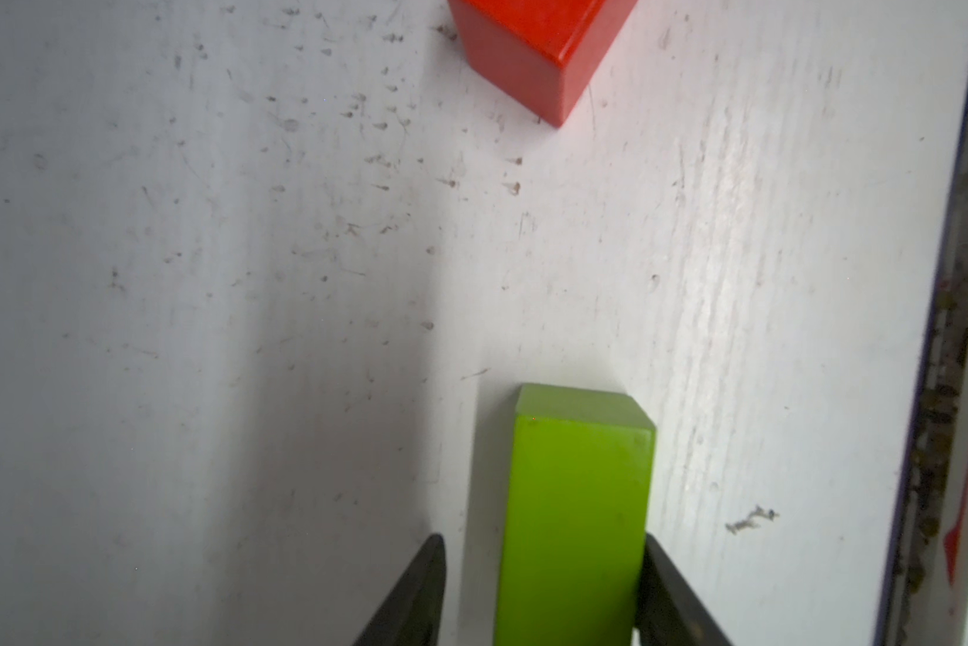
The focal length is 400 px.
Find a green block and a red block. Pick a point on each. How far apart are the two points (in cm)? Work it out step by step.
Green block: pixel (584, 432), depth ≈ 8.1 cm
Red block: pixel (537, 31), depth ≈ 7.8 cm
Offset in the image plane ≈ 7.5 cm
Depth offset = 8.1 − 7.8 = 0.3 cm
Straight-line distance = √(offset in the image plane² + depth offset²) = √(7.5² + 0.3²) = 7.5 cm
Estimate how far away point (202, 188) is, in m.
0.112
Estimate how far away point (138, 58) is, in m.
0.111
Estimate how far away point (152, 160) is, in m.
0.112
